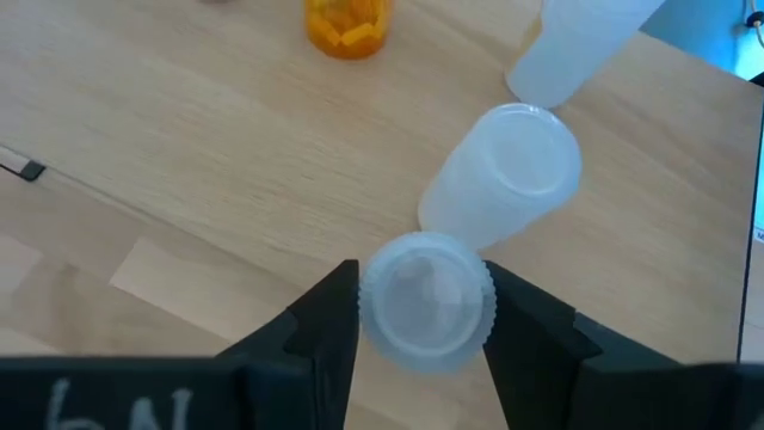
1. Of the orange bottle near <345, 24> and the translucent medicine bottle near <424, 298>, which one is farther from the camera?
The orange bottle
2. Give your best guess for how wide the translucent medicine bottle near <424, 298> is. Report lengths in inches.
1.2in
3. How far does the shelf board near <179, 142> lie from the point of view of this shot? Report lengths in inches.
6.0in
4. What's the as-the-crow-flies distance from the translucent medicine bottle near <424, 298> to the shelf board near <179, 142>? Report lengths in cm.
12.0cm
